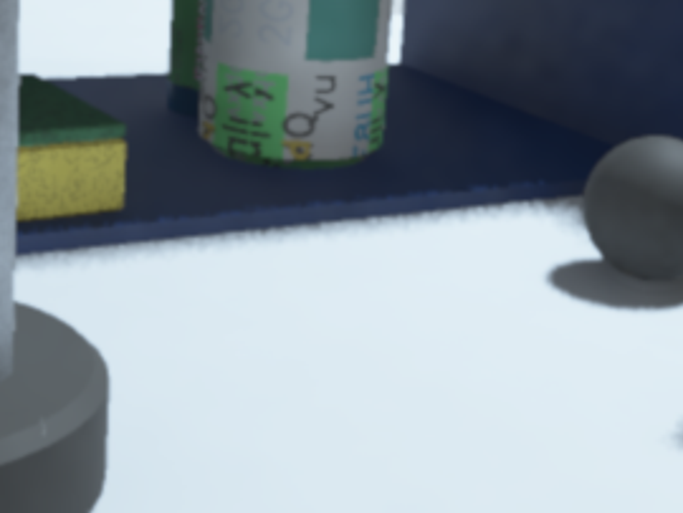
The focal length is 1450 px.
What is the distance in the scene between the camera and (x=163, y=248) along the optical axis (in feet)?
1.874

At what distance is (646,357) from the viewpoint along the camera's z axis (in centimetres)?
50.2

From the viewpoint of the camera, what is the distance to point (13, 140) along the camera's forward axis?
346 mm

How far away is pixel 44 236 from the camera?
0.553 metres

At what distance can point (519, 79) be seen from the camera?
815 millimetres
